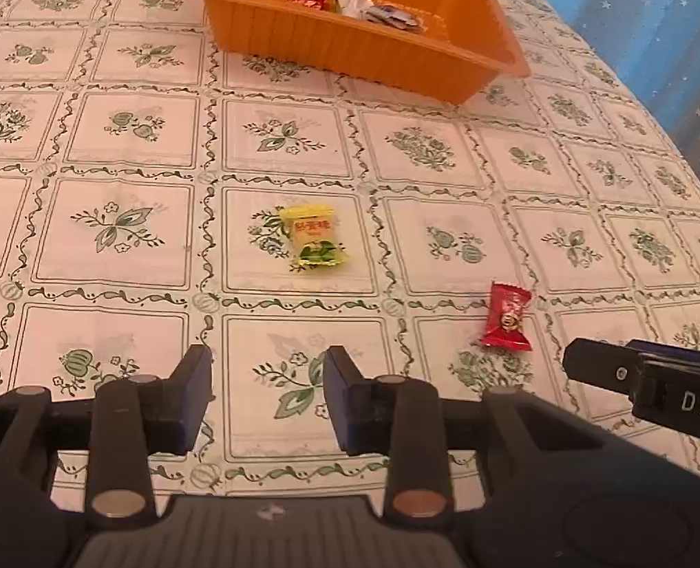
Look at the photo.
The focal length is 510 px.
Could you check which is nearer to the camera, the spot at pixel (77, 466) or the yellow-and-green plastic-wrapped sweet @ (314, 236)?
the spot at pixel (77, 466)
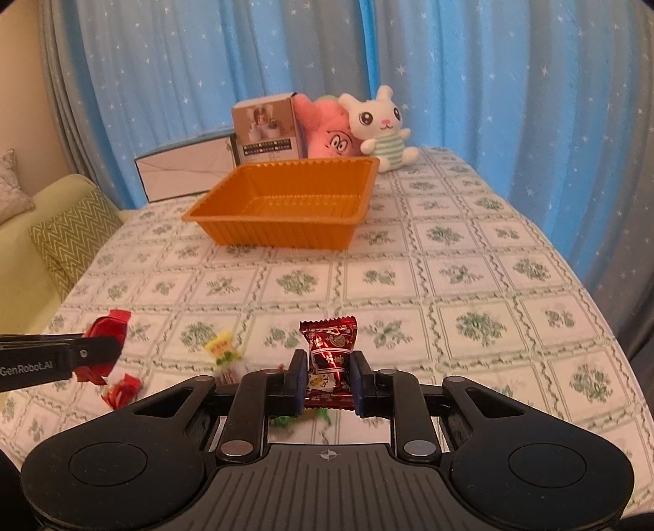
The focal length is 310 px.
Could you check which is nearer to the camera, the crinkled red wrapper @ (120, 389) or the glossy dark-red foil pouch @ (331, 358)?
the glossy dark-red foil pouch
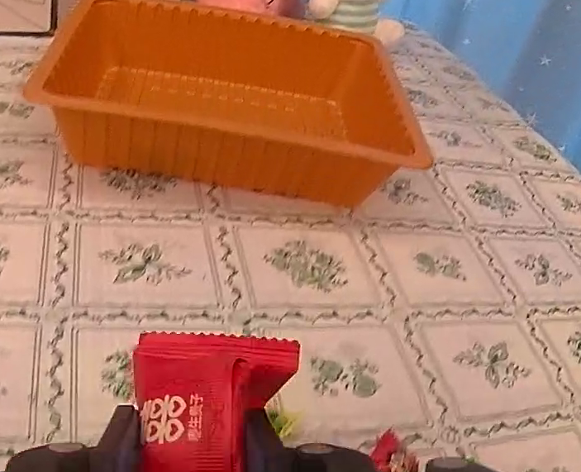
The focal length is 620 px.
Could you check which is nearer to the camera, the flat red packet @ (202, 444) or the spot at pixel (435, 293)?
the flat red packet @ (202, 444)
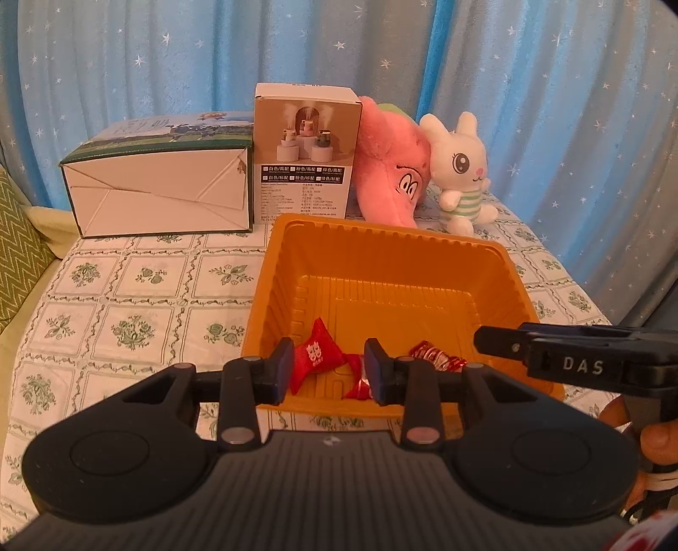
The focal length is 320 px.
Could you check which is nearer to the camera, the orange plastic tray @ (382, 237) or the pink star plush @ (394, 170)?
the orange plastic tray
